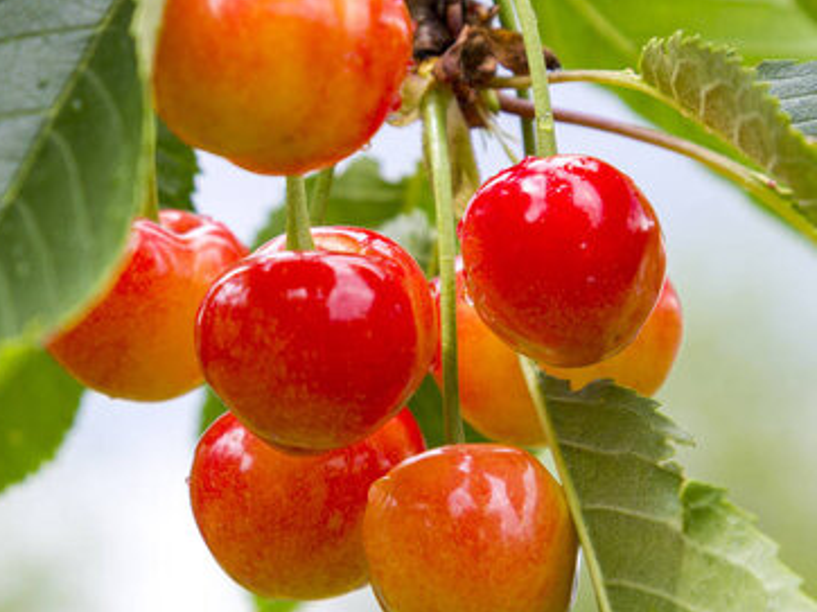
How long does the cherry stem seen at (445, 258) measure from end to end, in centimetres?
3.8 centimeters
Estimate the true distance between the cherry stem seen at (445, 258) and the yellow and red cherry seen at (278, 53). I need it in centimetres.
5.0 centimeters
The yellow and red cherry seen at (278, 53) — depth, in centimetres?
18.4 centimeters
